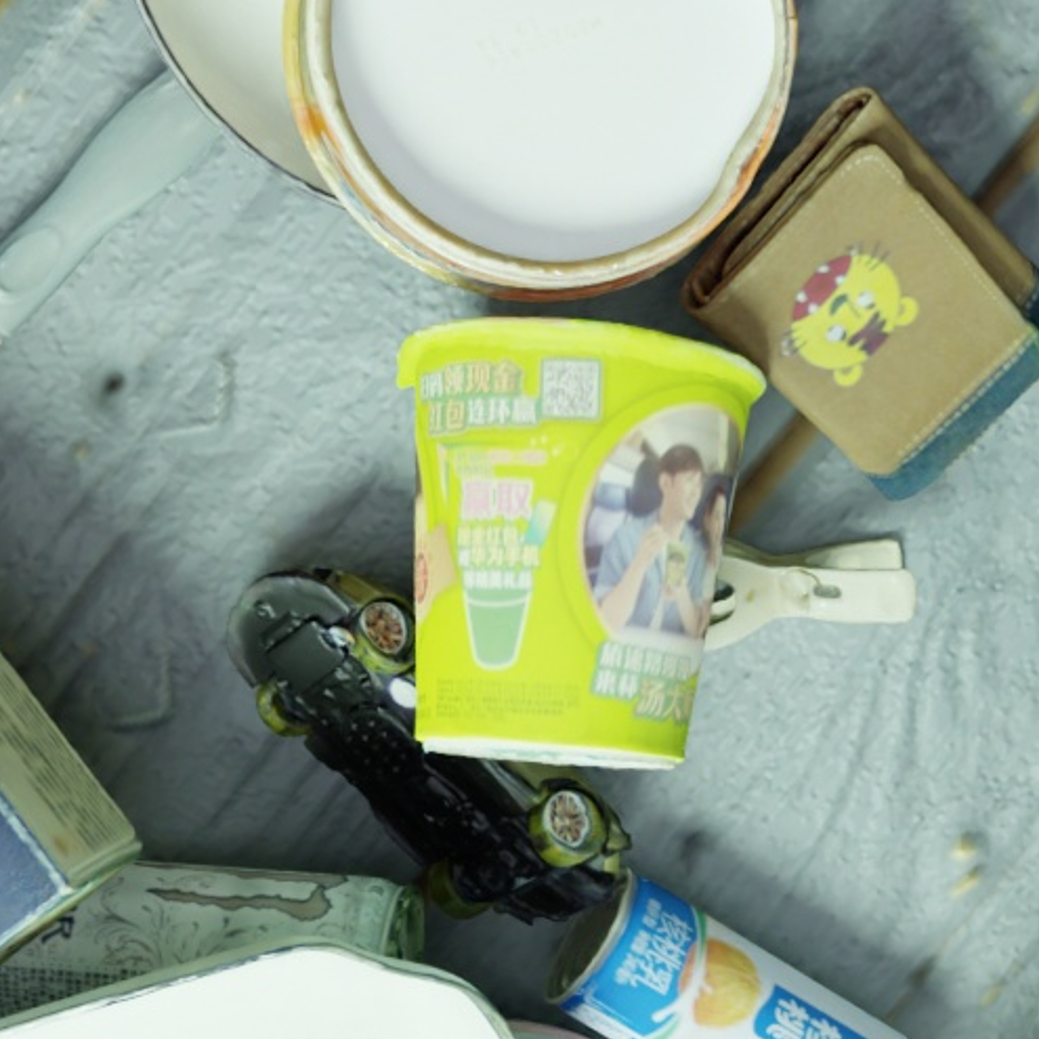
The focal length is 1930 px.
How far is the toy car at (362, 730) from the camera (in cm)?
63.7
